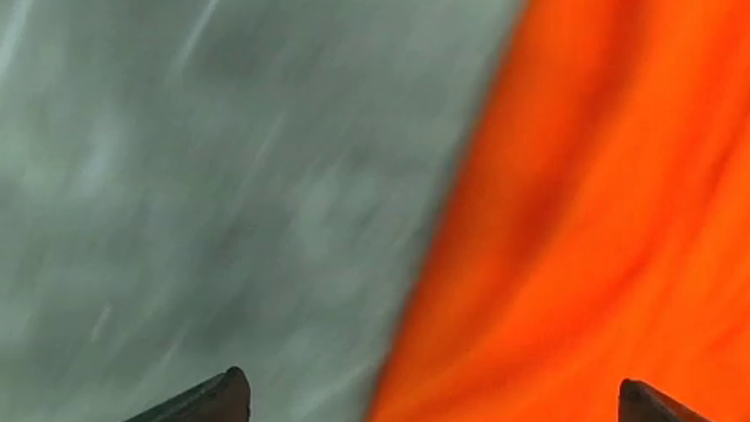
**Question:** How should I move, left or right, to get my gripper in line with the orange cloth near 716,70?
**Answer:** Right

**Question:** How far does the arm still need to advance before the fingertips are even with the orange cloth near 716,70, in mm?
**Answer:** 120 millimeters

